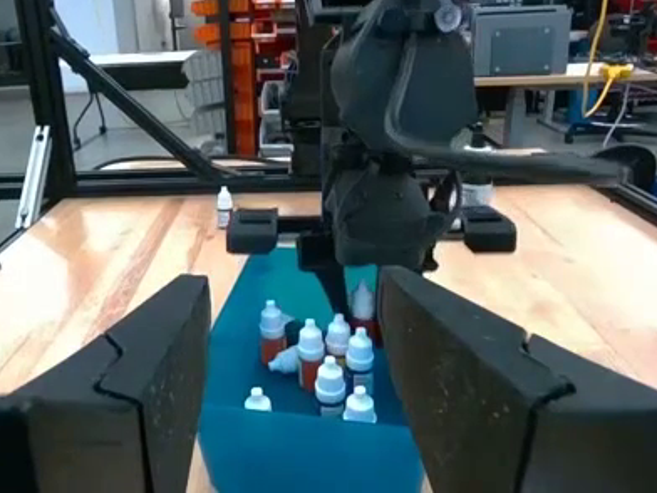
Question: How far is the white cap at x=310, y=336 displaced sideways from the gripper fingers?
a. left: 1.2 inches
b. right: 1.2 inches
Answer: b. right: 1.2 inches

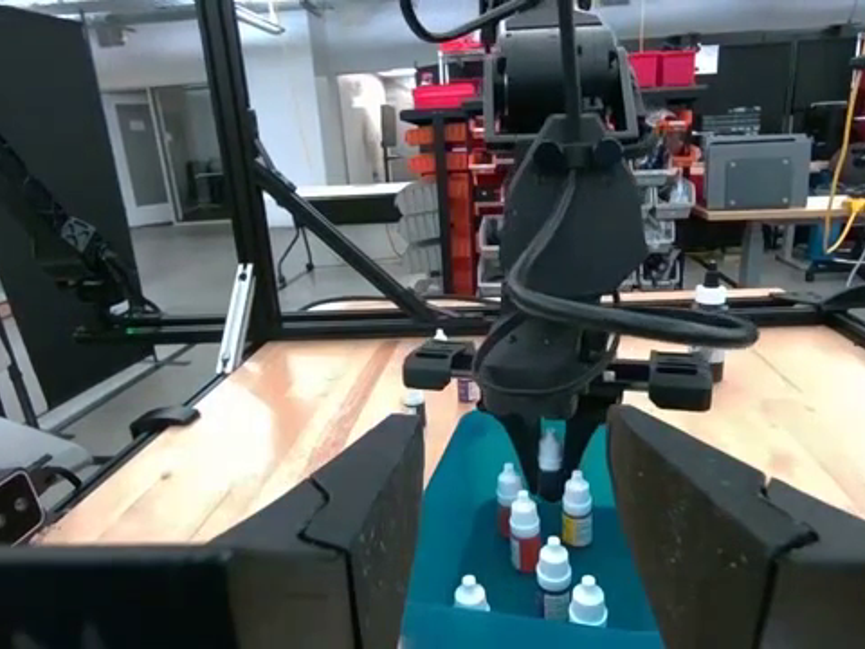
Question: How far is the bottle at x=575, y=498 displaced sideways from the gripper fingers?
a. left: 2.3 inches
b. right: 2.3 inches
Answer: b. right: 2.3 inches

